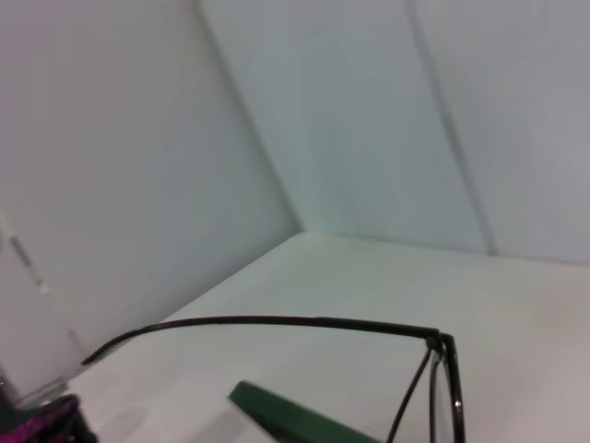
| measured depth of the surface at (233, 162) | 86.2 centimetres |
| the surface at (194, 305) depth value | 83.2 centimetres |
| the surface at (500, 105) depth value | 47.9 centimetres |
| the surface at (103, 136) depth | 74.9 centimetres |
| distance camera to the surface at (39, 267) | 71.6 centimetres |
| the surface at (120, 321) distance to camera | 78.0 centimetres |
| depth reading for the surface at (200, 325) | 75.9 centimetres |
